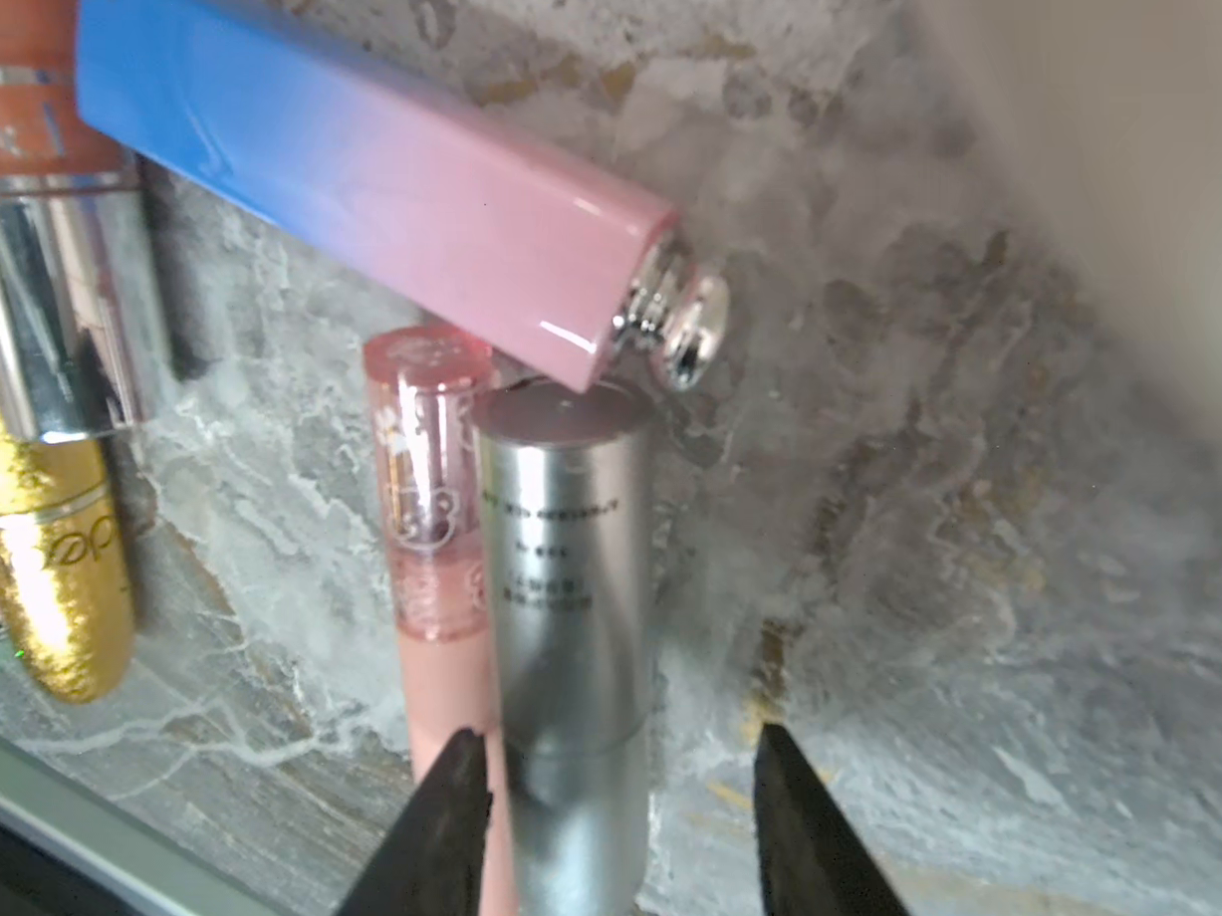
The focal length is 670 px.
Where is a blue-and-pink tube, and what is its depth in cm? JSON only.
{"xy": [351, 158], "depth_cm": 7.3}
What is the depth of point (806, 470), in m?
0.090
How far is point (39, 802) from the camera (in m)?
0.166
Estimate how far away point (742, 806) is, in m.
0.111
